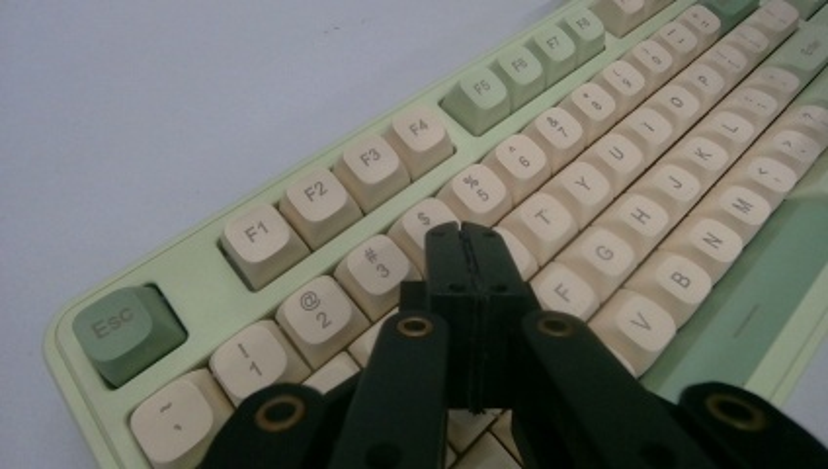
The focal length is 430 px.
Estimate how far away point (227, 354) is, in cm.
9.7
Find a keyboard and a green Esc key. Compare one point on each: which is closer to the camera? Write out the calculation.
Keyboard: pixel (621, 141), depth ≈ 14.1 cm
Green Esc key: pixel (127, 327), depth ≈ 9.7 cm
Compare the depths: 9.7 < 14.1
Answer: green Esc key
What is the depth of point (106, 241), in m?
0.151
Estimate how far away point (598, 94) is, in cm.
14.7
